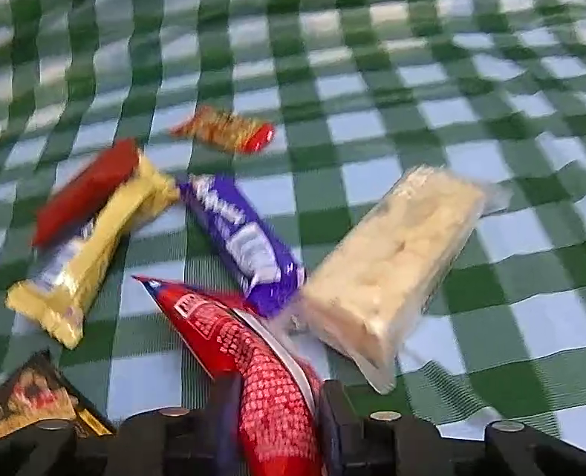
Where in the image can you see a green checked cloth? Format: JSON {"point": [584, 356]}
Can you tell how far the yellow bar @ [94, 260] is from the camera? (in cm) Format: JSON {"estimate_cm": 25.2}
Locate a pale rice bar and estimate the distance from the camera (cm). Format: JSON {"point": [391, 275], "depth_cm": 20.8}
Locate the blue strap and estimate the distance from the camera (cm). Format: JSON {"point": null, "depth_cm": null}
